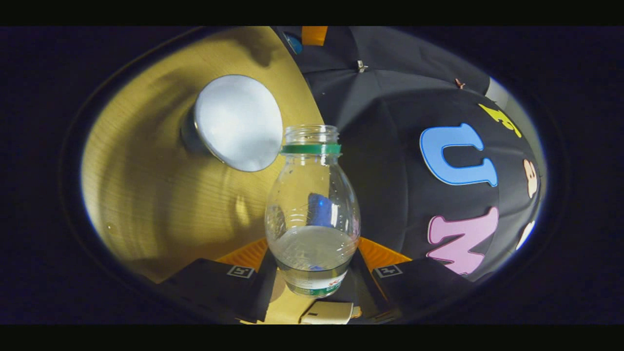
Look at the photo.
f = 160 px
Find the distance between the point at x=308, y=146 and the camera.
A: 0.081 m
B: 0.017 m
C: 0.037 m
D: 0.174 m
=> A
What distance separates the point at x=308, y=146 from the point at x=296, y=216?
A: 0.044 m
B: 0.010 m
C: 0.093 m
D: 0.020 m
=> A
Please determine how far apart the point at x=326, y=129 and the point at x=280, y=251 are.
A: 0.088 m
B: 0.818 m
C: 0.389 m
D: 0.185 m
=> A
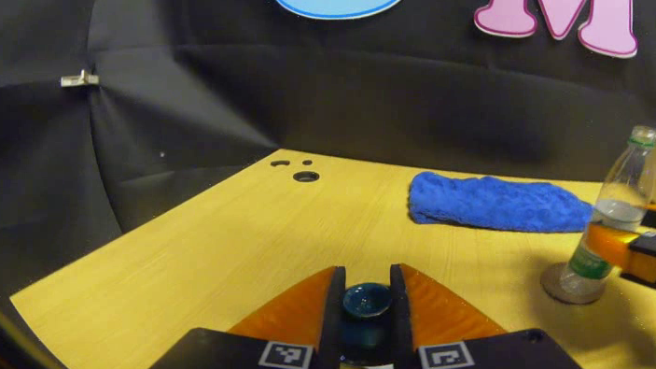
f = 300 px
Find the distance between the point at x=467, y=165 and the camera.
A: 0.587 m
B: 0.892 m
=> A
What distance separates the point at x=202, y=95 from the point at x=257, y=107?
A: 0.080 m
B: 0.157 m
=> B
Please determine how far apart the point at x=550, y=295 and the point at x=350, y=88 are.
A: 0.534 m
B: 0.276 m
=> A
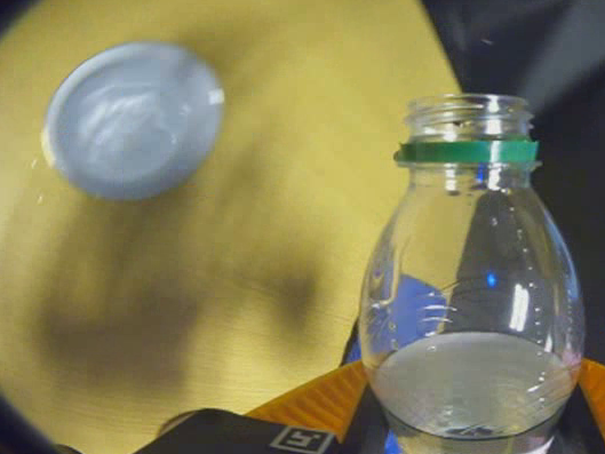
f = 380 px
Find the distance between the point at x=522, y=452 and the camera.
A: 0.247 m
B: 0.138 m
C: 0.077 m
=> C
What distance separates the point at x=466, y=334 from the point at x=510, y=343?
A: 0.023 m
B: 0.011 m
=> B
Please determine how far apart the point at x=452, y=431 and the point at x=496, y=280 are.
A: 0.025 m
B: 0.050 m
=> B
